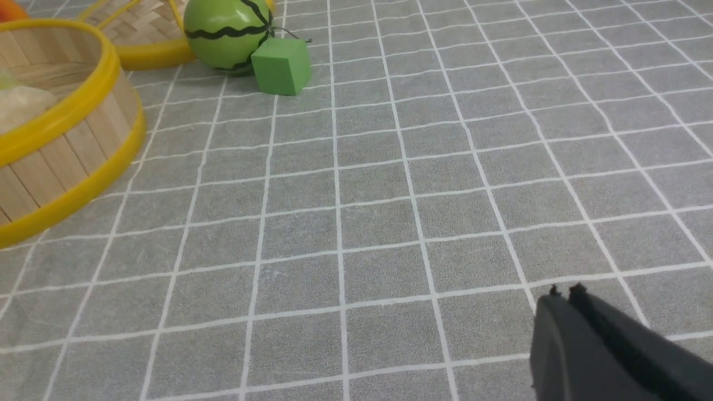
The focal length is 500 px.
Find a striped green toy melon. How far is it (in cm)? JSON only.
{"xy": [226, 24], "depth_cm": 41.2}
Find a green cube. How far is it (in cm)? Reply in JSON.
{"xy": [281, 57], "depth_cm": 40.6}
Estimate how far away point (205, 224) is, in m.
0.324
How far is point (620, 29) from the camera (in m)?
0.453
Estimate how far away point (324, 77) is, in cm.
44.6
